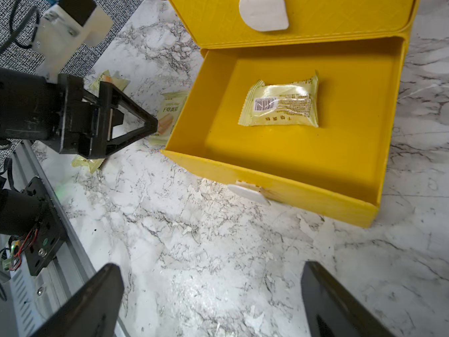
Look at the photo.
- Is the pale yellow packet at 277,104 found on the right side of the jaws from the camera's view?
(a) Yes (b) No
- a
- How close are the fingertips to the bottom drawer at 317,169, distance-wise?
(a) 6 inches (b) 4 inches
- a
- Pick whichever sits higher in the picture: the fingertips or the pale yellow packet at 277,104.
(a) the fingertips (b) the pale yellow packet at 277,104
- b
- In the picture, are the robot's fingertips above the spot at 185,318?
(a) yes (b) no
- a
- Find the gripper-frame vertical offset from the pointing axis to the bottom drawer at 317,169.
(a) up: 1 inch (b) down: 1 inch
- b
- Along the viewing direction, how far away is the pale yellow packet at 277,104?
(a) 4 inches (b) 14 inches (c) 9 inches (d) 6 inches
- c
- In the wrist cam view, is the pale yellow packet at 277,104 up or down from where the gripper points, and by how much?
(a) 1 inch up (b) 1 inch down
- a
